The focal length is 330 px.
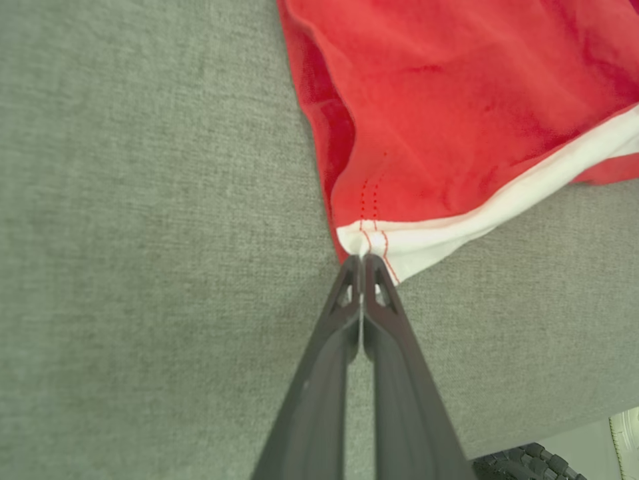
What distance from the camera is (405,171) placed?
0.107 meters

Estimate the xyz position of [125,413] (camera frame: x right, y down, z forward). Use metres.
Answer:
(-0.050, 0.045, 0.089)

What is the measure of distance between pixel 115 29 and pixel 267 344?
0.095 m

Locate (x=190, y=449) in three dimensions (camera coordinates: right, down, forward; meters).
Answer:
(-0.036, 0.059, 0.095)

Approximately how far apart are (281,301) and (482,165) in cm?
9.3

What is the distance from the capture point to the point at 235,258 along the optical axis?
0.314 feet

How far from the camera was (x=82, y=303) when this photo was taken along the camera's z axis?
0.085 m

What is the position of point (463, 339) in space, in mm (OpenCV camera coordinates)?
(56, 39, 124)

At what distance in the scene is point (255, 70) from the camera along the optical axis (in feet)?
0.319

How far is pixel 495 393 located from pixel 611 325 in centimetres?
9.0

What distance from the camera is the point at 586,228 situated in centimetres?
14.7

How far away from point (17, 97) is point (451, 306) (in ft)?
0.464

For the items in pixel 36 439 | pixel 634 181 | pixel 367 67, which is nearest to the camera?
pixel 36 439

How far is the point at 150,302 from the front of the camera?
9.0 cm

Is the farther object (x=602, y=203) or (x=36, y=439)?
(x=602, y=203)

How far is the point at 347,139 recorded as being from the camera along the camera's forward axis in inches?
4.06

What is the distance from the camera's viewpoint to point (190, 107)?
0.092 meters

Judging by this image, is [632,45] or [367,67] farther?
[632,45]

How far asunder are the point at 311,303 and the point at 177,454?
0.180ft

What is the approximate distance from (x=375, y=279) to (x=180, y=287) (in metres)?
0.053

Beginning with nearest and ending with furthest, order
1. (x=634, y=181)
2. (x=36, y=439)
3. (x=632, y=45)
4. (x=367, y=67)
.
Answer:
1. (x=36, y=439)
2. (x=367, y=67)
3. (x=632, y=45)
4. (x=634, y=181)

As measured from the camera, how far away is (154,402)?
3.60 inches

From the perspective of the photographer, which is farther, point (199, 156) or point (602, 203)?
point (602, 203)
